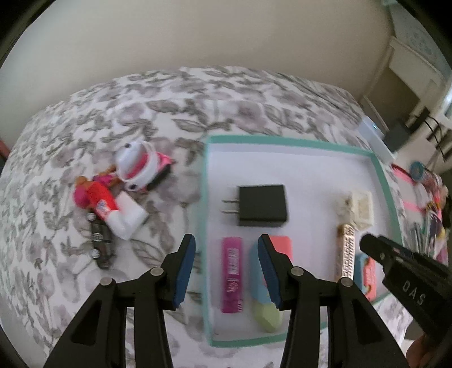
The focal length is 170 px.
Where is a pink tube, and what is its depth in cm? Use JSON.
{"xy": [232, 274], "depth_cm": 15.8}
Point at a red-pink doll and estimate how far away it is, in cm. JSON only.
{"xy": [96, 198], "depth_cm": 15.0}
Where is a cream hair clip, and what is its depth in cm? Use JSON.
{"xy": [360, 208], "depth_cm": 17.8}
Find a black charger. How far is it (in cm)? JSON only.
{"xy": [261, 205], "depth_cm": 17.0}
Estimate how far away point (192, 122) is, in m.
0.254
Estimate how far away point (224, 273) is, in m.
0.160
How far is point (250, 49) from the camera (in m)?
0.328
